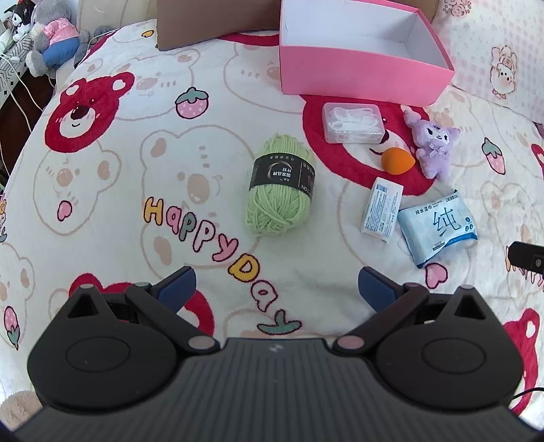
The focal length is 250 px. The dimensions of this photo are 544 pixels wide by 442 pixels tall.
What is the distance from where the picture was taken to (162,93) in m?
0.384

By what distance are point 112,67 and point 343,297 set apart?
0.623 metres

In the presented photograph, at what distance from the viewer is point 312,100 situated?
0.366 m

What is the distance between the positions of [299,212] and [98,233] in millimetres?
271

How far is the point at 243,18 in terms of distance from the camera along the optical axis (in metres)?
0.408

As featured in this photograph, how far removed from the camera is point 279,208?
0.835 feet

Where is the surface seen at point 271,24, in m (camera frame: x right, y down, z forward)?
(-0.006, -0.386, 0.427)

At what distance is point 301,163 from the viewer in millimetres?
266

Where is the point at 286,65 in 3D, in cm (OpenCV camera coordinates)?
(1.6, -19.7, 30.8)

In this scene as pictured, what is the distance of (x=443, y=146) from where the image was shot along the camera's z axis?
0.991 ft

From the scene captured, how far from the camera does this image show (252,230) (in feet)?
0.925

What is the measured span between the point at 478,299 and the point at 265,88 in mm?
403

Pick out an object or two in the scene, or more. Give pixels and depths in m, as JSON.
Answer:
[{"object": "green yarn", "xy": [281, 188], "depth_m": 0.253}, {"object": "bed", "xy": [119, 210], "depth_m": 0.304}]

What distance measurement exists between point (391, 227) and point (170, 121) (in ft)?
1.163

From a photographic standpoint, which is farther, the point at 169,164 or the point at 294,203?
the point at 169,164

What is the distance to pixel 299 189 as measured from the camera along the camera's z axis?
25.4 centimetres

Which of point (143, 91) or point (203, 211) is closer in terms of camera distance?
point (203, 211)

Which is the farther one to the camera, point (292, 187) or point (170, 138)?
point (170, 138)
